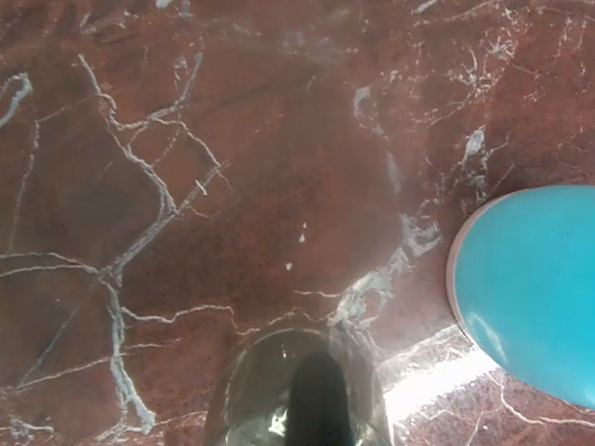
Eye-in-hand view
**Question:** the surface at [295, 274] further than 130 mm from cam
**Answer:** Yes

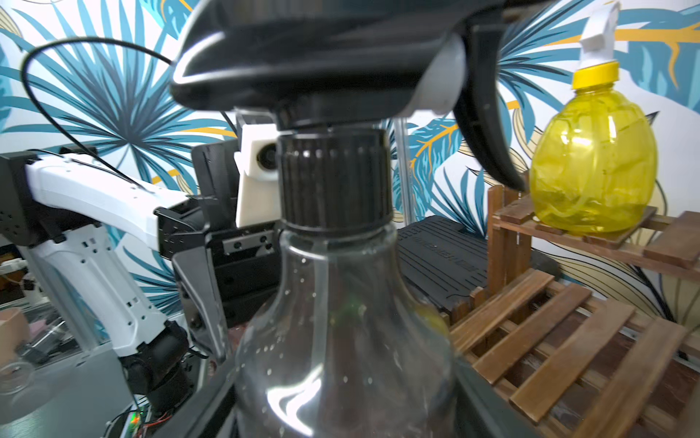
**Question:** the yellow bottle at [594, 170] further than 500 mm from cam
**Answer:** No

